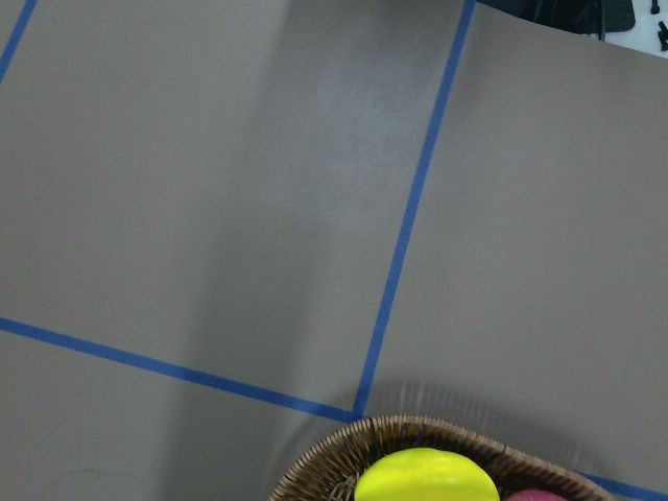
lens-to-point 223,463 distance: 40.2 cm
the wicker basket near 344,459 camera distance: 37.8 cm
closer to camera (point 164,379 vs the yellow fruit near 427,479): the yellow fruit near 427,479
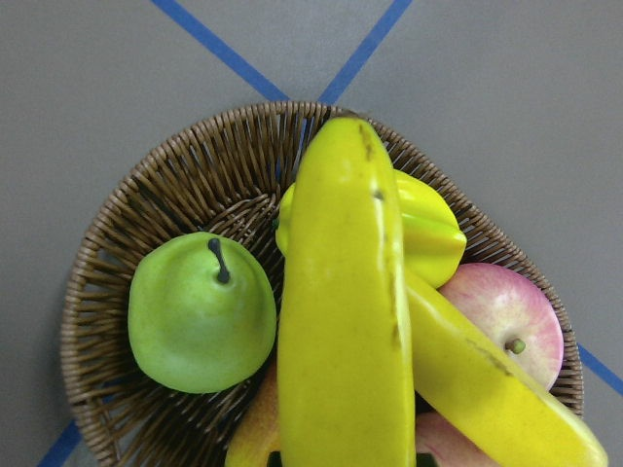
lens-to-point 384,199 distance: 12.8 cm
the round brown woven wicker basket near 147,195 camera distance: 22.5 cm
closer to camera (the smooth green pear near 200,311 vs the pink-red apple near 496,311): the smooth green pear
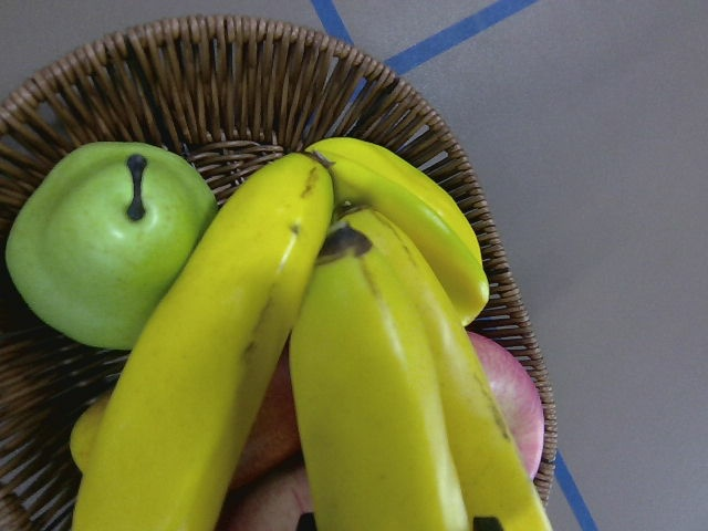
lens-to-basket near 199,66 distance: 20.8 cm
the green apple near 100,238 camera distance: 14.5 cm
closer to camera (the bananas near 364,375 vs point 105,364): the bananas near 364,375
